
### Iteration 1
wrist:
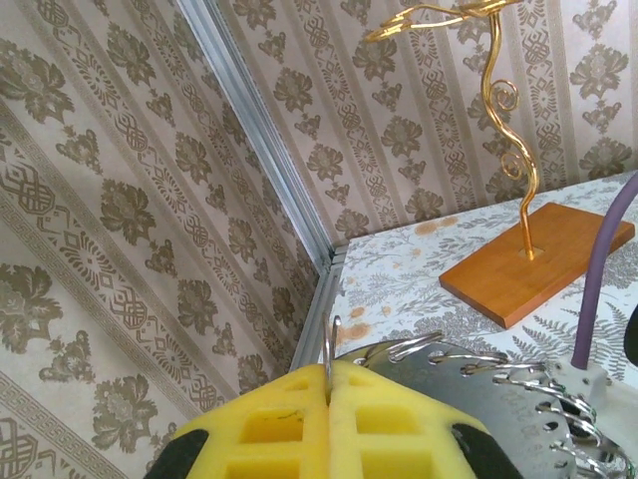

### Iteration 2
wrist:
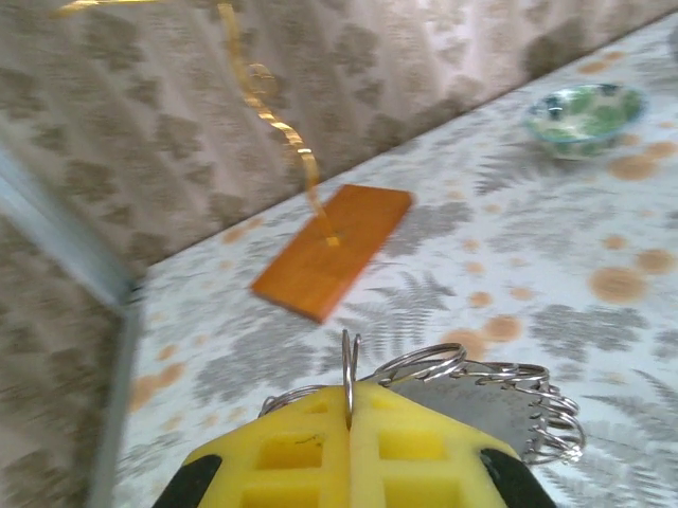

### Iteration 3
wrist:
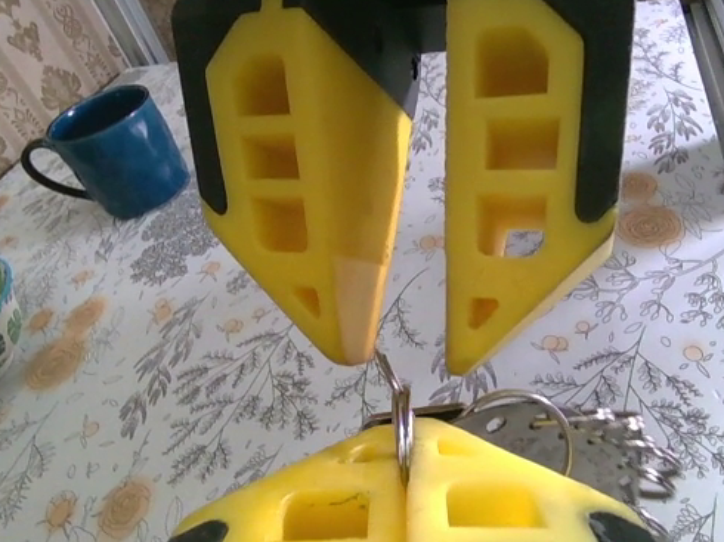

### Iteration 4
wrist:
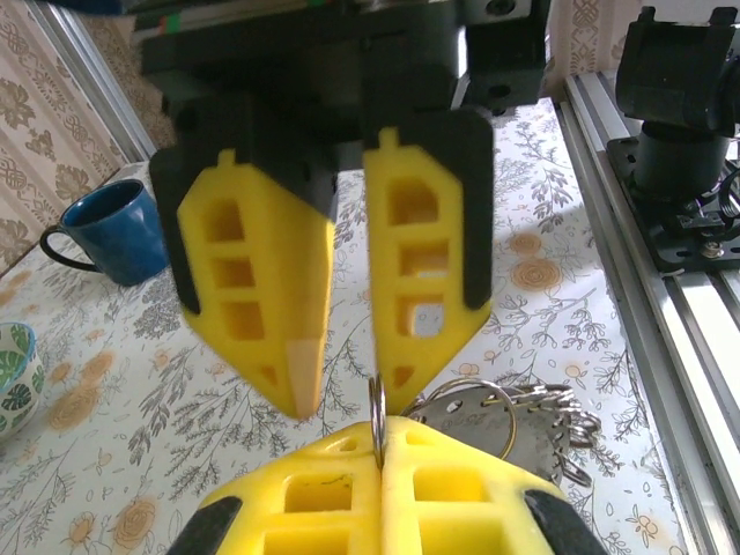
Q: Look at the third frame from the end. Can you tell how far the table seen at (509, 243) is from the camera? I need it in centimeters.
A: 43.8 centimetres.
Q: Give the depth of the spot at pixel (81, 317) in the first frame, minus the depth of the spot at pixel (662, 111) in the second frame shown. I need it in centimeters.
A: -17.1 centimetres.
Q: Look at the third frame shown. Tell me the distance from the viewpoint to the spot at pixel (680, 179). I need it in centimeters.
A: 36.4 centimetres.
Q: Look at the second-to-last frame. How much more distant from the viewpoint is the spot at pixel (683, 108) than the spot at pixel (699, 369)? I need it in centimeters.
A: 14.4 centimetres.
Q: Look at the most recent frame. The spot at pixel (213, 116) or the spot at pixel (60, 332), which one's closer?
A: The spot at pixel (213, 116).
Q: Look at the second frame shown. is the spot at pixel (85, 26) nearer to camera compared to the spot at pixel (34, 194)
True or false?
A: True.
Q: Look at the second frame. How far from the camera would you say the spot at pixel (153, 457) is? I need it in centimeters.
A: 40.4 centimetres.
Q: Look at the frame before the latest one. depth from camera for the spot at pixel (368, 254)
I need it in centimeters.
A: 11.5 centimetres.
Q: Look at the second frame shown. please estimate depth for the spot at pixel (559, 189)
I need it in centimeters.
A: 46.8 centimetres.
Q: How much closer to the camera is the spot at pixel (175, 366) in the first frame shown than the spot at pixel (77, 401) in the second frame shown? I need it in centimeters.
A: 9.8 centimetres.
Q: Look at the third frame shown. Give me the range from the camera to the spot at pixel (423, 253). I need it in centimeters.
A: 38.2 centimetres.
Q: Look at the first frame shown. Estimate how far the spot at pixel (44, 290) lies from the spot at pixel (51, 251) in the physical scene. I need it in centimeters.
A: 3.3 centimetres.
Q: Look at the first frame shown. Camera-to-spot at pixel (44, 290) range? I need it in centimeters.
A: 30.9 centimetres.
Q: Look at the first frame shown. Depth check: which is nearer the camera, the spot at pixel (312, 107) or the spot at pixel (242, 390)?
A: The spot at pixel (242, 390).
